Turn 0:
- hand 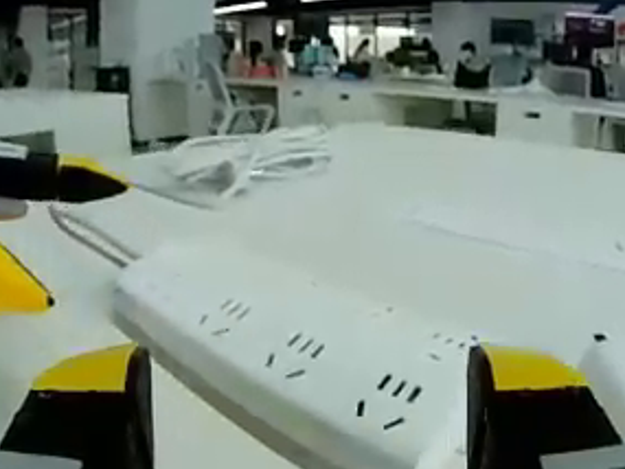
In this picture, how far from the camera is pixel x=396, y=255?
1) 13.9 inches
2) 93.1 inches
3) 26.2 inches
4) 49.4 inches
1) 13.9 inches
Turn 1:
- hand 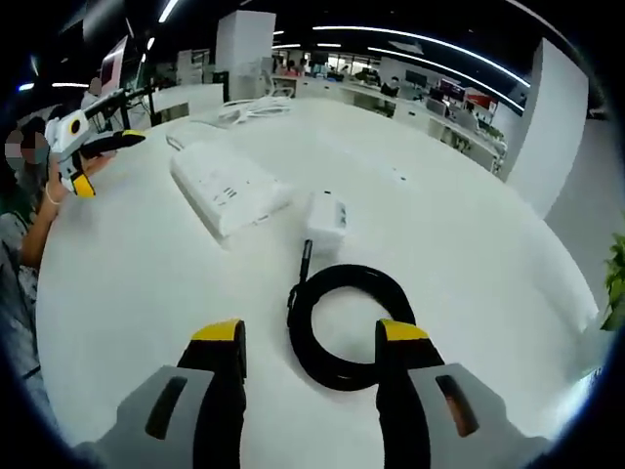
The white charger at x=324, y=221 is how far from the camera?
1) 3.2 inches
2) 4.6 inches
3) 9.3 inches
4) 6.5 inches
4) 6.5 inches
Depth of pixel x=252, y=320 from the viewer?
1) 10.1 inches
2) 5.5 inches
2) 5.5 inches
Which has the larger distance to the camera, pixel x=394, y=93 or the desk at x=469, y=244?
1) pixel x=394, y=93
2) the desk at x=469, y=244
1) pixel x=394, y=93
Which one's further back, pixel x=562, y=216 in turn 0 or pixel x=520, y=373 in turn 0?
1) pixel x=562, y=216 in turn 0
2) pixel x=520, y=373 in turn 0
1) pixel x=562, y=216 in turn 0
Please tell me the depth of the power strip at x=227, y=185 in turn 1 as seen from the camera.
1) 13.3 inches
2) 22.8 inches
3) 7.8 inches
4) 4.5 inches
3) 7.8 inches
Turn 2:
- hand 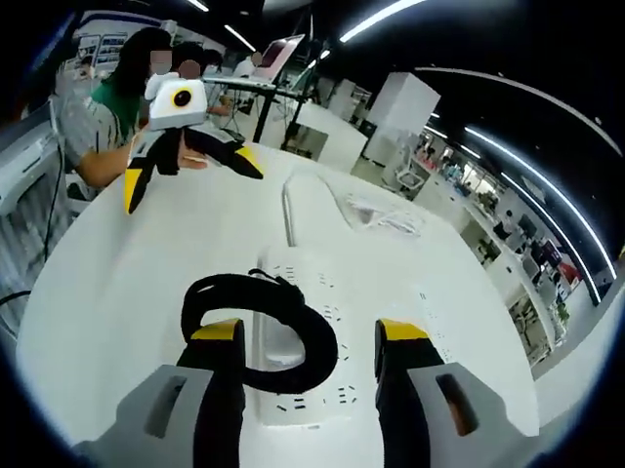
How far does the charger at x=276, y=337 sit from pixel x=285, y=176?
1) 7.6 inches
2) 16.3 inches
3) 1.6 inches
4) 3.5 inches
2) 16.3 inches
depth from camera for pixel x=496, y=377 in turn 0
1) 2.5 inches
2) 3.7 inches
2) 3.7 inches
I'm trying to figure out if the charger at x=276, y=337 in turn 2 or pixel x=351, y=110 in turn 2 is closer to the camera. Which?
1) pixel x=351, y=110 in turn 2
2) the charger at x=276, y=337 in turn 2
2) the charger at x=276, y=337 in turn 2
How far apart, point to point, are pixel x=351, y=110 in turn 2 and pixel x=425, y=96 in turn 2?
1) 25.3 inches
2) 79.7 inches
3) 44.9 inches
2) 79.7 inches
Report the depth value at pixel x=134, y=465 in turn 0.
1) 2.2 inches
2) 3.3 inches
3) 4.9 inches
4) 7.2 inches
2) 3.3 inches
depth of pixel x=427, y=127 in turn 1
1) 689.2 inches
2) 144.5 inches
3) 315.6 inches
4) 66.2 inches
4) 66.2 inches
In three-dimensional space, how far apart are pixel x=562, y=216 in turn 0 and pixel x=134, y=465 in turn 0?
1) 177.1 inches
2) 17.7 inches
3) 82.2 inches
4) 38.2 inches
2) 17.7 inches
